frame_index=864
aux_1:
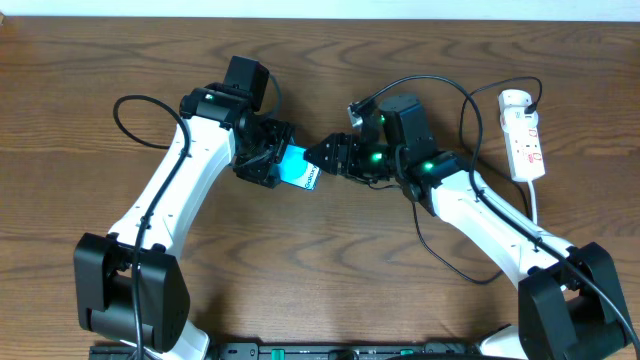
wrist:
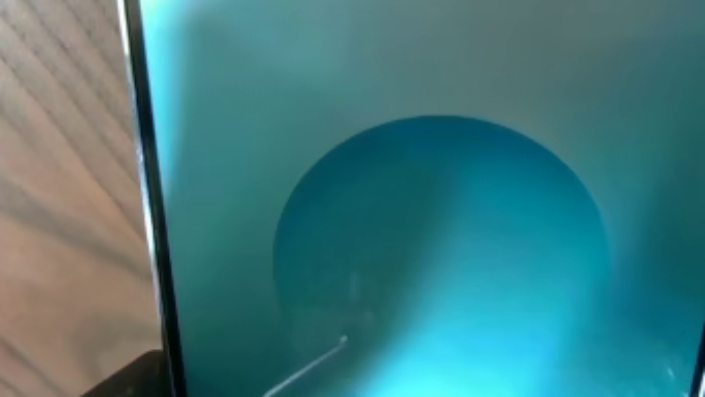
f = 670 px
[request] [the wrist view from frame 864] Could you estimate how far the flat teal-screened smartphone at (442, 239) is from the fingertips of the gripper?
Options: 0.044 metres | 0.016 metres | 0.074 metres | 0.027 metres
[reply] 0.027 metres
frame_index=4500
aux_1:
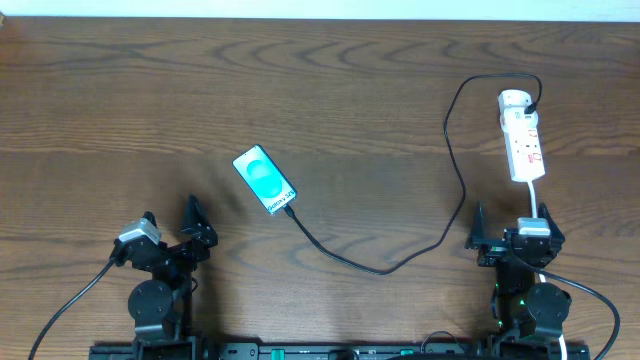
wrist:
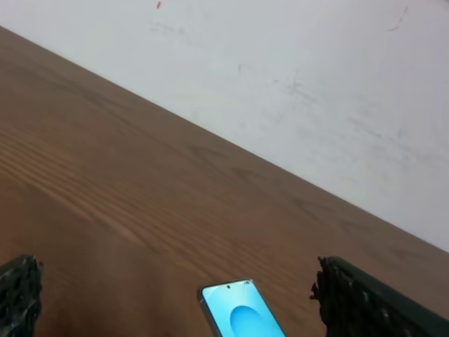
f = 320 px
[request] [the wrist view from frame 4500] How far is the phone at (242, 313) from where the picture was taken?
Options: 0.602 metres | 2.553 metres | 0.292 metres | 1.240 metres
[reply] 0.292 metres
